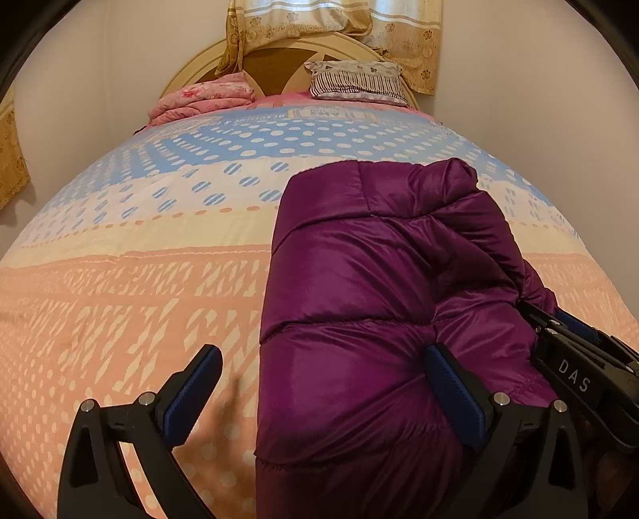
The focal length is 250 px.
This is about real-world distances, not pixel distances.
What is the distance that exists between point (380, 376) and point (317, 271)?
0.052m

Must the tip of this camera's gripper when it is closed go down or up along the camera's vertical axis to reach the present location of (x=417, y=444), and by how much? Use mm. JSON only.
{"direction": "down", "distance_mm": 28}

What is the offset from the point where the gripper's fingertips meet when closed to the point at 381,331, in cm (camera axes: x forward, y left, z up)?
(-3.3, -2.5, 1.2)

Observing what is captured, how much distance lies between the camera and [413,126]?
661 mm

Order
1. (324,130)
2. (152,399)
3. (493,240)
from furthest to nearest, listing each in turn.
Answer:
(324,130) → (493,240) → (152,399)

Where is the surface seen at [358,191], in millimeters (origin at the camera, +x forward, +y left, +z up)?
(122, -19, 43)

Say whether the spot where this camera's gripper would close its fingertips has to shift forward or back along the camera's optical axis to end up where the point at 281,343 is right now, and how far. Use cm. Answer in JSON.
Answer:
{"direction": "back", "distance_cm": 3.2}

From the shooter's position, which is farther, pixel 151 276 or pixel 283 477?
pixel 151 276

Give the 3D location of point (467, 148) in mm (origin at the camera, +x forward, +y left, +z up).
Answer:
(553, -421, 368)

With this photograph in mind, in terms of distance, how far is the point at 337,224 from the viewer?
116mm

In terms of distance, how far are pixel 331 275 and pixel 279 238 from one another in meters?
0.041

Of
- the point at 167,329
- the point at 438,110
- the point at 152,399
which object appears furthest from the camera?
the point at 438,110

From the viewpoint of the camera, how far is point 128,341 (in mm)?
139

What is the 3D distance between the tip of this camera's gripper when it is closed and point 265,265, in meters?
0.094

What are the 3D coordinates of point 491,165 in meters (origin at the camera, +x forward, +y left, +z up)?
(0.469, -0.429, 0.279)

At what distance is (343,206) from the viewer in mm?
119

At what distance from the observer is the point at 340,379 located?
0.280 ft

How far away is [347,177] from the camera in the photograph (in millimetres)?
128

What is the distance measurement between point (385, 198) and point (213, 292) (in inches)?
5.54

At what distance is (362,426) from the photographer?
0.243 ft

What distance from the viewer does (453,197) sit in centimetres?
10.7

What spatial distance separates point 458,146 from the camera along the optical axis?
54.8 centimetres

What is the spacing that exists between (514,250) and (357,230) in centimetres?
9.4

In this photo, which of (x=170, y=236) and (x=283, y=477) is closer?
(x=283, y=477)

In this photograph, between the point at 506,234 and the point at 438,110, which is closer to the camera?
the point at 506,234

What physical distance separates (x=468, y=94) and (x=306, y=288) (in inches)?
79.32
